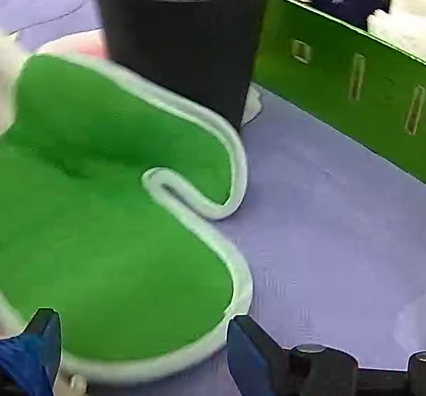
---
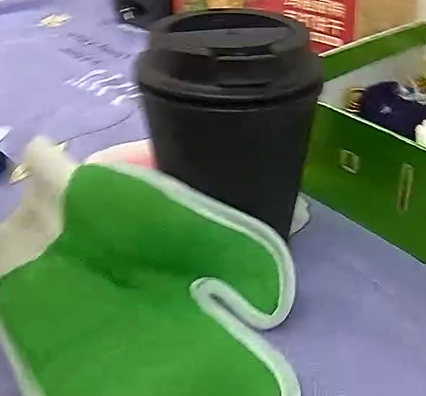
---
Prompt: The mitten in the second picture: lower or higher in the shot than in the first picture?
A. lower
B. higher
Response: A

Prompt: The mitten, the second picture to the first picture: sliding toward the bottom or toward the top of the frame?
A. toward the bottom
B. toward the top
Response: B

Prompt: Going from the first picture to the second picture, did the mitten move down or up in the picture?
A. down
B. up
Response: A

